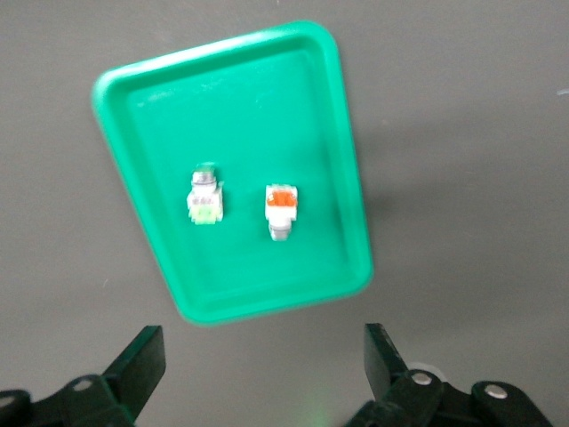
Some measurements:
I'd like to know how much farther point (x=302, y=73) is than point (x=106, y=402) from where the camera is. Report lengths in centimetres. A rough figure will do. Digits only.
29
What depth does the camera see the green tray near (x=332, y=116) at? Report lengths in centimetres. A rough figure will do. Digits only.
38
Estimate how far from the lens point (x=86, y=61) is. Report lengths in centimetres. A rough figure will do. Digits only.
37
